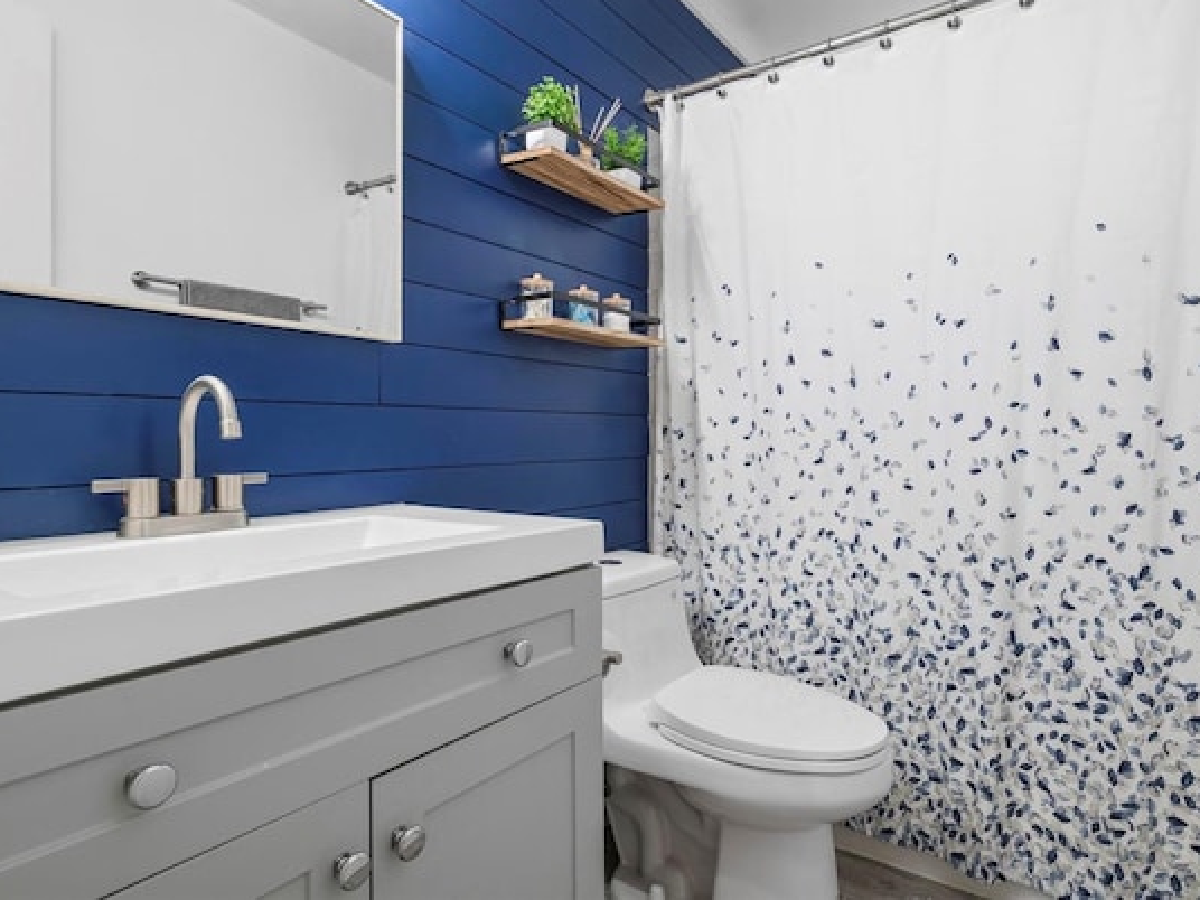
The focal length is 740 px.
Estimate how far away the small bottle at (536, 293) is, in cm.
171.0
